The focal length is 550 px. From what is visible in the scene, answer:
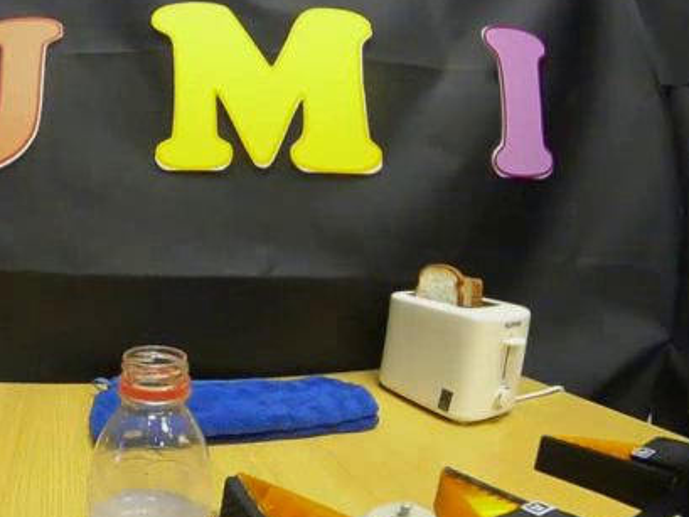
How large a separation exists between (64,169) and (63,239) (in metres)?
0.111

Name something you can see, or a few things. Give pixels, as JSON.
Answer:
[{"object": "water bottle", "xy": [147, 506]}]

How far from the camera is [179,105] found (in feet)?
2.292

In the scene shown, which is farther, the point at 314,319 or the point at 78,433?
the point at 314,319

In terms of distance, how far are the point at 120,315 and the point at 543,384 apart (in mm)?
707

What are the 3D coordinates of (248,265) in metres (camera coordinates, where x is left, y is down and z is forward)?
(0.134, 0.011, 0.745)

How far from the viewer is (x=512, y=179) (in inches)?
35.60

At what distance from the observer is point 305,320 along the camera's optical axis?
2.603ft

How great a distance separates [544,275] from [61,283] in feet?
2.573

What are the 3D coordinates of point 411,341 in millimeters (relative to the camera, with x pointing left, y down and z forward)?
(-101, 126, 754)

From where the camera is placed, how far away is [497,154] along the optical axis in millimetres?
883

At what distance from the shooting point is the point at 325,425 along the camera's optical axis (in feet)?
1.979

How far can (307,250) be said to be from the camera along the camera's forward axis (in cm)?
78.0

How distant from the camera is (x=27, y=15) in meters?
0.616

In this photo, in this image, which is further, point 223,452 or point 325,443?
point 325,443

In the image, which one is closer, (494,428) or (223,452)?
(223,452)

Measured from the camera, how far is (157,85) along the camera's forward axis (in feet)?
2.268

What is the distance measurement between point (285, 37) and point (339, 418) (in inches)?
23.71
